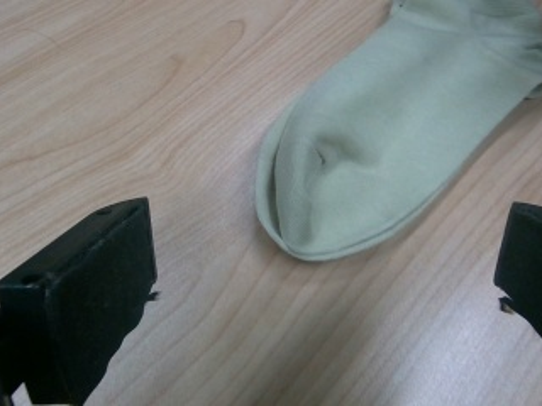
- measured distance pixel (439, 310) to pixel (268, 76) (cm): 13
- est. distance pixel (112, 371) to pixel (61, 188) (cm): 8
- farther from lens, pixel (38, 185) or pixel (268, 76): pixel (268, 76)
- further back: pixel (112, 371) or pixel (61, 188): pixel (61, 188)
